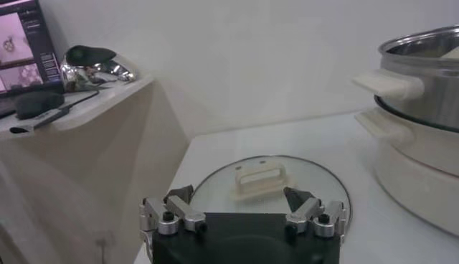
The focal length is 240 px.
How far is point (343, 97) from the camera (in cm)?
65.3
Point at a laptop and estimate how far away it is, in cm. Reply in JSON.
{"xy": [29, 65], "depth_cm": 63.9}
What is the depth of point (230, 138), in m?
0.666
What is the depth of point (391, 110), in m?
0.317
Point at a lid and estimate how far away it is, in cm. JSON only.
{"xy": [242, 189], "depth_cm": 40.4}
